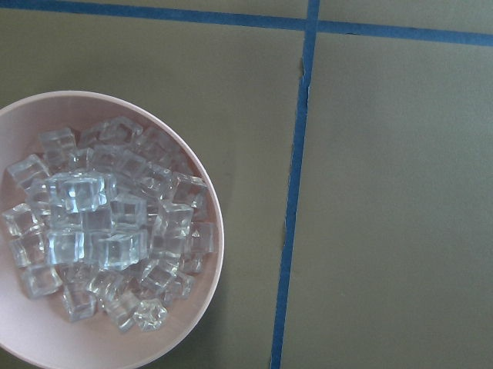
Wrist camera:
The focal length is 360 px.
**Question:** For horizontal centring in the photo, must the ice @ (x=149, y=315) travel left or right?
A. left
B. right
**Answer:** B

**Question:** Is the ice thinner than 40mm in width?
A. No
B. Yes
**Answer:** B

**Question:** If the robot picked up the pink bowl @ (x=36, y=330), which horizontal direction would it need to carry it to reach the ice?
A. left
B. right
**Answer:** B

